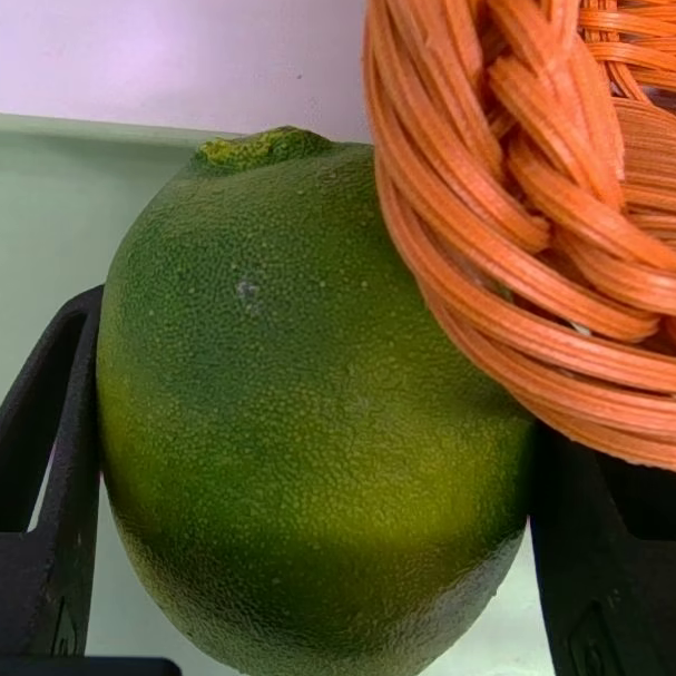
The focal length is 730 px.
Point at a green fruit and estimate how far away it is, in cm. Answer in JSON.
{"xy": [314, 439], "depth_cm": 8.1}
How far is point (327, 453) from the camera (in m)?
0.081
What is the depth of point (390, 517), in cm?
8.2
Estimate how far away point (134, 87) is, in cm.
14.0
